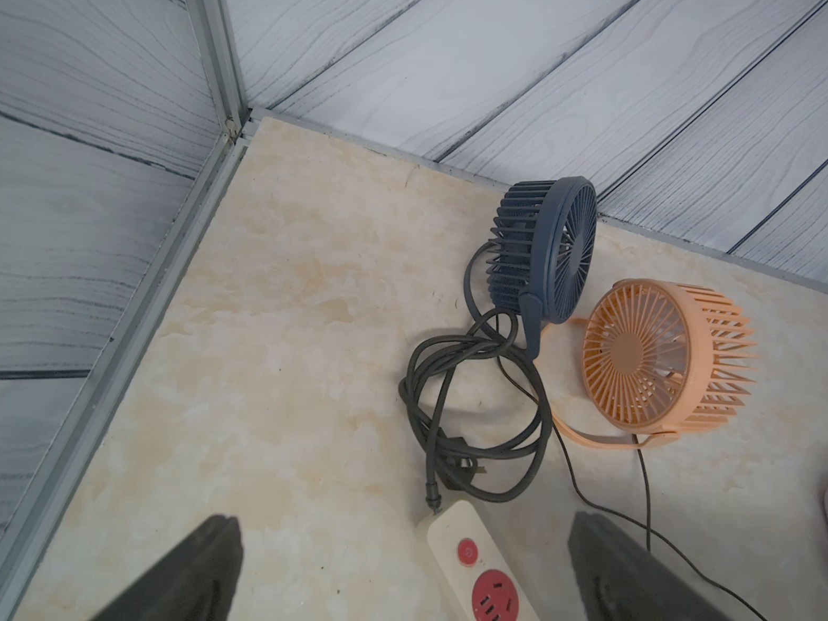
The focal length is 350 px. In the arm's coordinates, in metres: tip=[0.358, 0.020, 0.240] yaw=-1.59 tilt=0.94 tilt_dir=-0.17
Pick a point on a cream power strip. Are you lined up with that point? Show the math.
Cream power strip: pixel (465, 562)
Where the gripper would land if lowered straight down: (341, 514)
Error right in the image ~ 0.097 m
Error up in the image ~ -0.032 m
Image right, in the arm's axes = (cos(yaw), sin(yaw)) = (cos(-1.59), sin(-1.59)) = (-0.019, -1.000)
Image up, in the arm's axes = (-sin(yaw), cos(yaw)) = (1.000, -0.019)
Move = error right * image right + error up * image up = 0.097 * (-0.019, -1.000) + (-0.032) * (1.000, -0.019) = (-0.034, -0.096) m
Target = tip + move = (0.358, 0.020) + (-0.034, -0.096) = (0.324, -0.076) m
Length of the move = sqrt((-0.034)**2 + (-0.096)**2) = 0.102 m
Lined up (within 0.02 m)? 0.102 >= 0.02, so no
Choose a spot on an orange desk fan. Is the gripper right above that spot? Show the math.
Orange desk fan: pixel (665, 340)
Where the gripper would land if lowered straight down: (341, 514)
Error right in the image ~ 0.240 m
Error up in the image ~ 0.116 m
Image right, in the arm's axes = (cos(yaw), sin(yaw)) = (cos(-1.59), sin(-1.59)) = (-0.019, -1.000)
Image up, in the arm's axes = (-sin(yaw), cos(yaw)) = (1.000, -0.019)
Move = error right * image right + error up * image up = 0.240 * (-0.019, -1.000) + 0.116 * (1.000, -0.019) = (0.111, -0.242) m
Target = tip + move = (0.358, 0.020) + (0.111, -0.242) = (0.469, -0.222) m
Length of the move = sqrt(0.111**2 + (-0.242)**2) = 0.266 m
Lined up (within 0.02 m)? 0.266 >= 0.02, so no
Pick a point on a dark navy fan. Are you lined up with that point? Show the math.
Dark navy fan: pixel (546, 221)
Where the gripper would land if lowered straight down: (341, 514)
Error right in the image ~ 0.148 m
Error up in the image ~ 0.203 m
Image right, in the arm's axes = (cos(yaw), sin(yaw)) = (cos(-1.59), sin(-1.59)) = (-0.019, -1.000)
Image up, in the arm's axes = (-sin(yaw), cos(yaw)) = (1.000, -0.019)
Move = error right * image right + error up * image up = 0.148 * (-0.019, -1.000) + 0.203 * (1.000, -0.019) = (0.200, -0.152) m
Target = tip + move = (0.358, 0.020) + (0.200, -0.152) = (0.558, -0.132) m
Length of the move = sqrt(0.200**2 + (-0.152)**2) = 0.251 m
Lined up (within 0.02 m)? 0.251 >= 0.02, so no
